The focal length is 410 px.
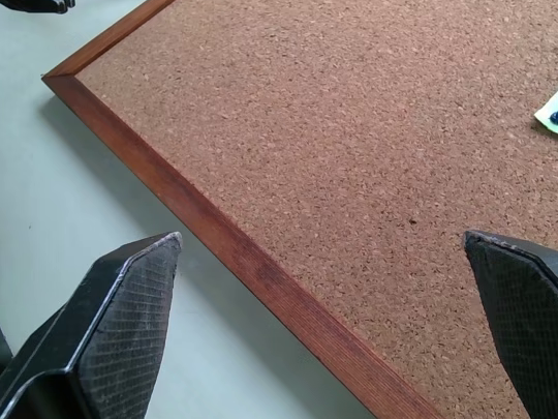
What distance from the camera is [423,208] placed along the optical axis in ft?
0.608

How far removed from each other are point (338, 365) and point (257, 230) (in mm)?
72

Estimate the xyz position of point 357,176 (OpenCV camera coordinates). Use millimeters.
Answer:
(39, -16, 201)

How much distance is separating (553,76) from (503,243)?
17.6cm

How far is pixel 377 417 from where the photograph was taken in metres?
0.139

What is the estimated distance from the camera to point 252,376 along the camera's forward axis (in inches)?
6.39

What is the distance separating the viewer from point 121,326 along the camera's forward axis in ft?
0.228

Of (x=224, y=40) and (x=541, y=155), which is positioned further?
(x=224, y=40)

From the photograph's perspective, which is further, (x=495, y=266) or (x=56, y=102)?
(x=56, y=102)

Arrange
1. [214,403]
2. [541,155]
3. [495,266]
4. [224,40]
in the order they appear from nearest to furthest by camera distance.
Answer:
[495,266] < [214,403] < [541,155] < [224,40]

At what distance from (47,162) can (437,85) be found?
9.21 inches

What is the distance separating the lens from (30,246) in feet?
0.735

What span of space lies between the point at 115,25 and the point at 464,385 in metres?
0.309

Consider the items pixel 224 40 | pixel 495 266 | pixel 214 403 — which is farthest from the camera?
pixel 224 40

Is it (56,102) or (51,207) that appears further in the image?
(56,102)

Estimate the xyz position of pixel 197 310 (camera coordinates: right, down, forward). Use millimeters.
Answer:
(-36, 45, 181)

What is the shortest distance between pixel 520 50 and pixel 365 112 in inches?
3.68

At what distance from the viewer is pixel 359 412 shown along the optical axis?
0.482 feet

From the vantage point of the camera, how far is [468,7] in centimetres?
24.2

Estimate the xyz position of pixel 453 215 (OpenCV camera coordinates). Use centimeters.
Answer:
(7.9, 0.3, 18.1)

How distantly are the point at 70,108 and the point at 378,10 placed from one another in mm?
205

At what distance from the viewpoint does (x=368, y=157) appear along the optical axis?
20.5 cm

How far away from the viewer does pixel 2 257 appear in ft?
0.740
